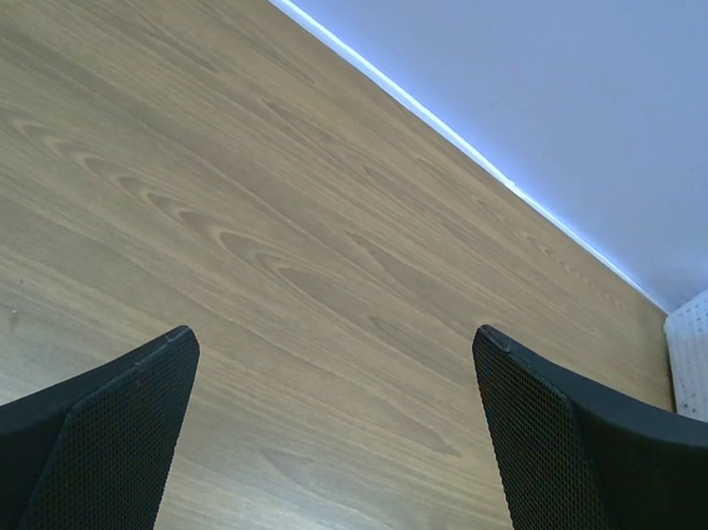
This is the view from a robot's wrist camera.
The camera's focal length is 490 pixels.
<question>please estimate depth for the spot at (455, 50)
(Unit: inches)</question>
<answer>23</answer>
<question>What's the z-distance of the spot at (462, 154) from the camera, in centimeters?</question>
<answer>65</answer>
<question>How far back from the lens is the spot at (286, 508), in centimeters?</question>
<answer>34</answer>
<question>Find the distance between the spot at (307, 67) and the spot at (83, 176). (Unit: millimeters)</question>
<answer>289</answer>
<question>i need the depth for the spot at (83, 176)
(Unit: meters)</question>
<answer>0.36</answer>
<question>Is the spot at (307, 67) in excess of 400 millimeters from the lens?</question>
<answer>Yep</answer>
